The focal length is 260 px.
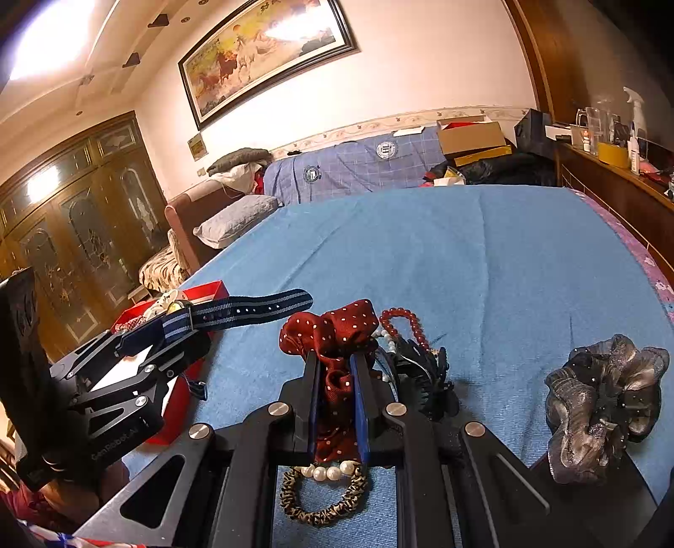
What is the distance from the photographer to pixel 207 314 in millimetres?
156

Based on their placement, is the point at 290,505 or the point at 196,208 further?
the point at 196,208

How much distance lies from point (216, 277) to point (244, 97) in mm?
2259

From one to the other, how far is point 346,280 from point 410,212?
0.234 meters

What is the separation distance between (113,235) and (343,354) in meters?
3.904

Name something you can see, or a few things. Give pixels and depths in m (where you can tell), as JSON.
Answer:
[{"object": "grey scrunchie", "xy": [607, 405]}, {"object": "strap", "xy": [253, 310], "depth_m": 0.171}, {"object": "leopard-print scrunchie", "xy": [324, 502], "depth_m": 0.130}, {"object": "dark red polka-dot scrunchie", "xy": [333, 329], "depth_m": 0.126}, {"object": "red bead bracelet", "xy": [400, 320]}]

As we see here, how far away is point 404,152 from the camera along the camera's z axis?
1.384 meters

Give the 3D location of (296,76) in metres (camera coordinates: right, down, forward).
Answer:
(-0.277, -1.708, 1.523)

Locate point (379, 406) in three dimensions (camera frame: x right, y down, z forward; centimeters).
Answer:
(1.6, 3.8, 7.9)

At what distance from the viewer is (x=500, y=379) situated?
6.44 inches

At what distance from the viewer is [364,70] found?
1322 mm

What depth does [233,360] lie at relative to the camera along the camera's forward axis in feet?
0.900

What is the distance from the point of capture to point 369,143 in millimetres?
1519

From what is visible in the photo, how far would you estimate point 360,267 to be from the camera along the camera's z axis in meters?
0.358

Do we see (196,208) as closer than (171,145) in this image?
Yes

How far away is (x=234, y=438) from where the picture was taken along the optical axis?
0.065 metres

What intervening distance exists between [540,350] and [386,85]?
1904 millimetres
